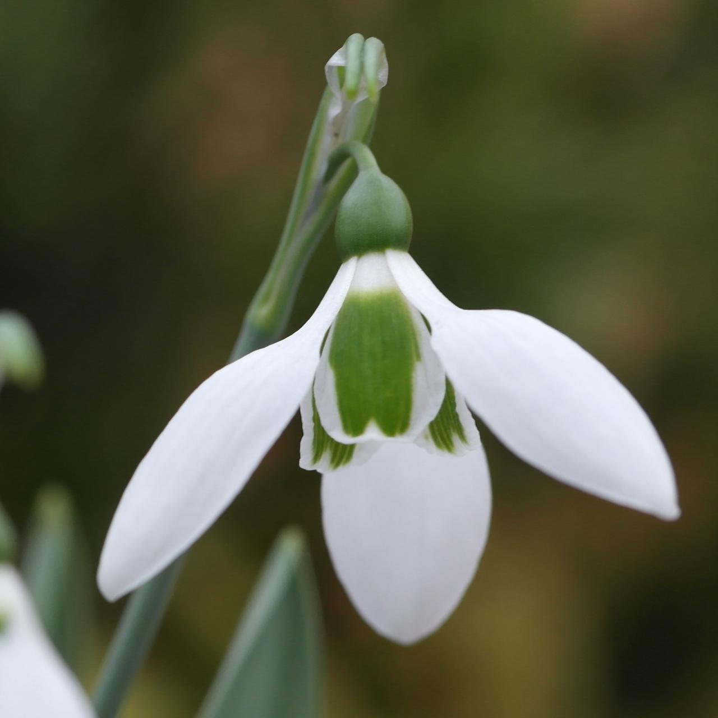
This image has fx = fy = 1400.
### In this picture, how far from the camera is the inner petal segment at pixel 377,363 (inches)?
3.6 inches

### In this picture, how far from the camera is the snowdrop flower at pixel 392,427 (inches)?
3.6 inches

### How much is the width of the snowdrop flower at pixel 392,427 (inches)?
1.3 inches

